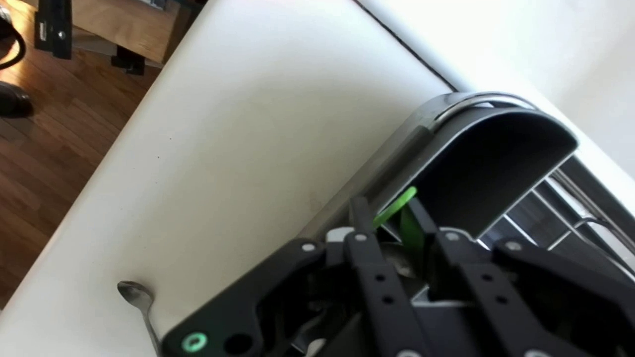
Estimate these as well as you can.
Question: does point [505, 192] sit closer to the lens than point [2, 181] does
Reply YES or NO.
Answer: YES.

Question: Figure out the depth difference between point [83, 160] and the closer point [486, 64]
Answer in cm. Round it. Reply in plain English.
Answer: The difference in camera distance, point [83, 160] minus point [486, 64], is 103 centimetres.

Question: In this picture, how far from the camera is point [250, 128], in cm? Round it. Reply in plain English.
Answer: Point [250, 128] has a depth from the camera of 35 centimetres.

